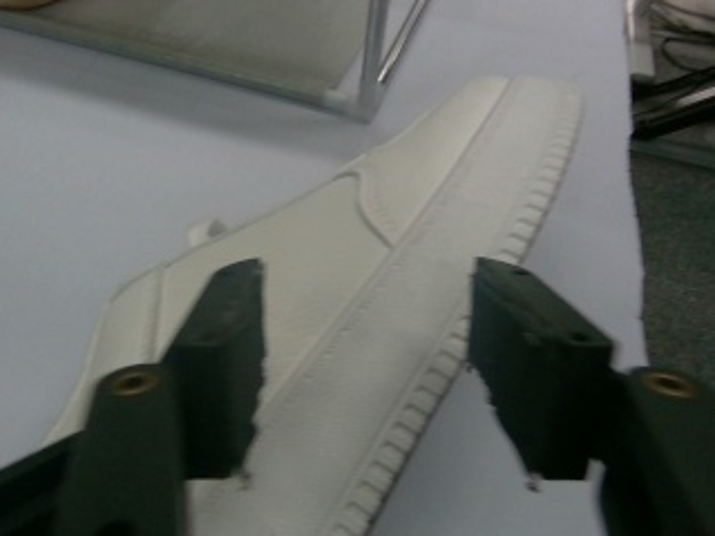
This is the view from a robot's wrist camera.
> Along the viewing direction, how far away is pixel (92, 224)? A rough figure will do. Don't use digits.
twenty-five centimetres
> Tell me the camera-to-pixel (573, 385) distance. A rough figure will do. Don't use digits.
seven centimetres
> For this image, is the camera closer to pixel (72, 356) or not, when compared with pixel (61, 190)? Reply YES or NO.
YES
